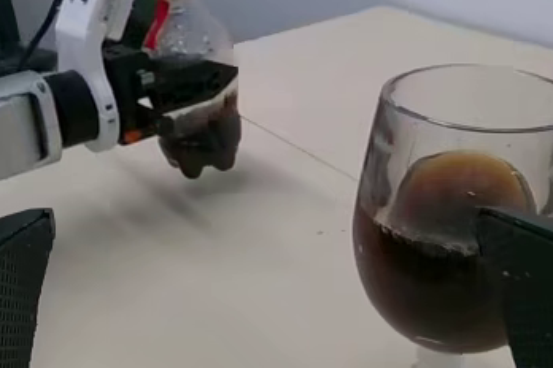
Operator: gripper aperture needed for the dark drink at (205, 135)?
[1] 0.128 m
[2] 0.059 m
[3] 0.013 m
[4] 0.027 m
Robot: 2
